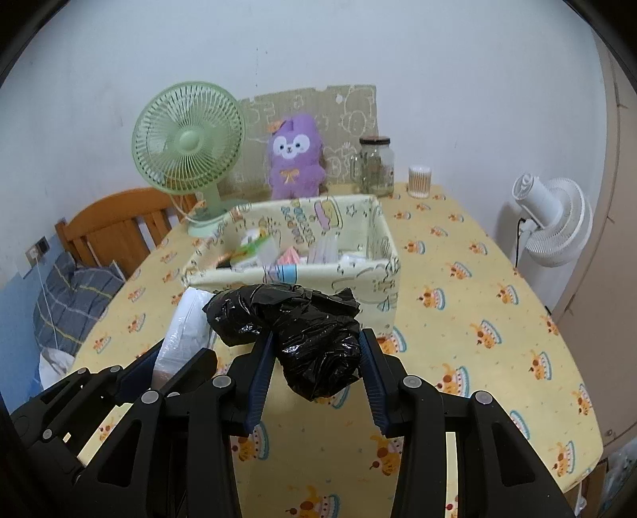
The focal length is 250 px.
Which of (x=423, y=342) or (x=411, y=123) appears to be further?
(x=411, y=123)

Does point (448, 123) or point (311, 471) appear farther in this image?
point (448, 123)

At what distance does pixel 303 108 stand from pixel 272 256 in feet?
1.657

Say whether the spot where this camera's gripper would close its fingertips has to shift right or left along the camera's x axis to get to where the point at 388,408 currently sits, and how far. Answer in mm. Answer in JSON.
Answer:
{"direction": "right", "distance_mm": 22}

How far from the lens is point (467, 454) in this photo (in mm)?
51

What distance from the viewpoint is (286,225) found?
1.079ft

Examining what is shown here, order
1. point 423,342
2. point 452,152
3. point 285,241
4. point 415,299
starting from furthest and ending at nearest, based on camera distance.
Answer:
point 452,152 → point 285,241 → point 415,299 → point 423,342

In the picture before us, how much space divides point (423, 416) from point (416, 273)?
28.4 centimetres

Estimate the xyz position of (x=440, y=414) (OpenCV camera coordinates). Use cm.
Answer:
(3.8, 4.3, 5.9)

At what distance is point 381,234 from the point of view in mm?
229

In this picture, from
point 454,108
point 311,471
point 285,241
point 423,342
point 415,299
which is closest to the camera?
point 311,471

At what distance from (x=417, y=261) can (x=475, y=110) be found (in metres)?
0.551

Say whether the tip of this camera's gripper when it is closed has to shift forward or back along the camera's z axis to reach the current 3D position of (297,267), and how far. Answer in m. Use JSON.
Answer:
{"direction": "forward", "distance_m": 0.061}

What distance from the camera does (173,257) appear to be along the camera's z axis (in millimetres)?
440

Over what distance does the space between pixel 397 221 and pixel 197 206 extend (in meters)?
0.574

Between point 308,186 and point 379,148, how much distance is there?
0.615 feet

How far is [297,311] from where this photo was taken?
11.6 cm

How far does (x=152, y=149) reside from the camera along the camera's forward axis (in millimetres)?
321

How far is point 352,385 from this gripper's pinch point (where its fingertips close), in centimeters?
10.7

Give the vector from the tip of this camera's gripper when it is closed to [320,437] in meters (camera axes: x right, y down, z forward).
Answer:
(0.002, 0.099, 0.041)

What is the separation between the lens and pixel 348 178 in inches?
25.35

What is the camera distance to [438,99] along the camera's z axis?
475 millimetres

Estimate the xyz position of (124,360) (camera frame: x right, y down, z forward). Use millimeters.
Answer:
(-261, 118, 242)

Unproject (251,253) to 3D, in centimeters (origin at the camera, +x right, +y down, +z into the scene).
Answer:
(-5.6, -1.7, 20.8)

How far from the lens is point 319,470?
146 millimetres

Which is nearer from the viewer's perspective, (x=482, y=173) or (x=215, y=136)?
(x=215, y=136)

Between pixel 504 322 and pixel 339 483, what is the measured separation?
0.249 m
